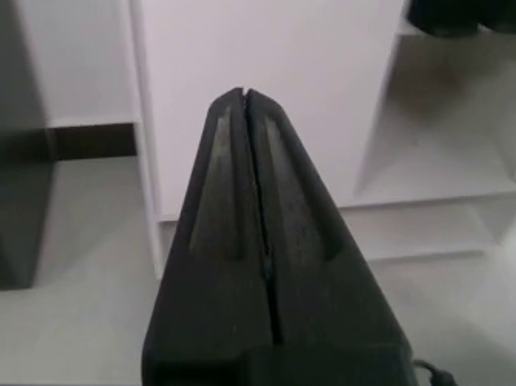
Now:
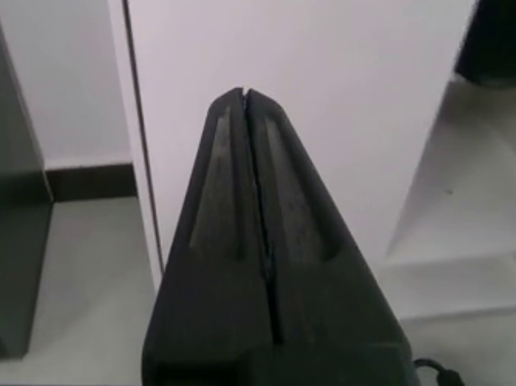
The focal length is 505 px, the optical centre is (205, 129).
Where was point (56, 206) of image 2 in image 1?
[59, 164]
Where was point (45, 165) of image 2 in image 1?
[50, 123]
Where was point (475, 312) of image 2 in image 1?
[438, 254]
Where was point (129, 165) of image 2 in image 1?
[130, 125]
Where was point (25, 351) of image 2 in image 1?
[32, 284]
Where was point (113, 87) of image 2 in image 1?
[115, 50]
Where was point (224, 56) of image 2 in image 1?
[211, 2]
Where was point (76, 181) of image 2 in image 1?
[79, 140]
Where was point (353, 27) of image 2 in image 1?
out of view
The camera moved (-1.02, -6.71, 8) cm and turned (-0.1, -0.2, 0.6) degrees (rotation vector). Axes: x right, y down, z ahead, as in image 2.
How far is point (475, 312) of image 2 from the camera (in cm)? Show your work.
Match in image 1: (438, 254)
Lens distortion: small
Without the rotation = (438, 254) rotated by (0.1, 0.2, -0.6) degrees = (441, 251)
Disparity in y = 251 − 312 = -61 px
Pixels from centre = 251 − 129 = 122 px
Depth = (focal length × move down − pixels from centre × move ahead) / disparity = (505 × (-6.71) − 122 × 8) / (-61) = (-3388.55 − 976) / (-61) = -4364.55 / (-61) = 71.5 cm
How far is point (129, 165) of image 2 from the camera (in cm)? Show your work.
Match in image 1: (130, 125)
Lens distortion: small
Without the rotation = (130, 125) rotated by (0.1, 0.2, -0.6) degrees = (132, 125)
Disparity in y = 125 − 165 = -40 px
Pixels from centre = 125 − 129 = -4 px
Depth = (focal length × move down − pixels from centre × move ahead) / disparity = (505 × (-6.71) − (-4) × 8) / (-40) = (-3388.55 − (-32)) / (-40) = -3356.55 / (-40) = 83.9 cm
